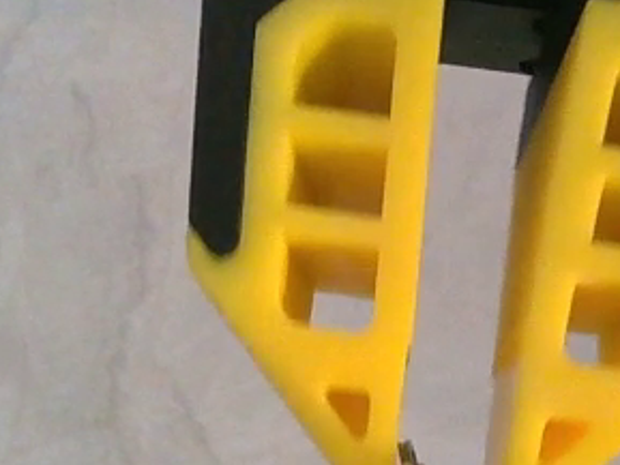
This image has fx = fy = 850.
Give the depth of the spot at (43,393) relative to the camera.
39.2 cm
Give the depth of the spot at (198,436) relative to the camera.
36.8 cm
Give the depth of the spot at (352,163) relative to the camera.
9.4 cm
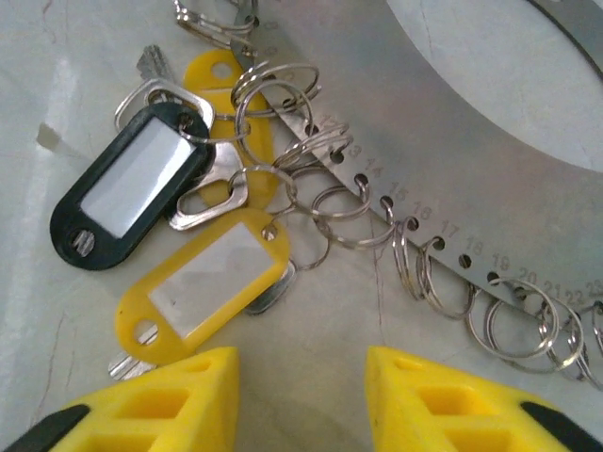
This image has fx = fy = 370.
Give the depth of the spot at (81,266) relative to the camera.
8.9 cm
Give the depth of the yellow tag located at (203,283) relative to the camera.
9.5 cm
Give the depth of the spot at (578,339) relative to the camera.
11.4 cm
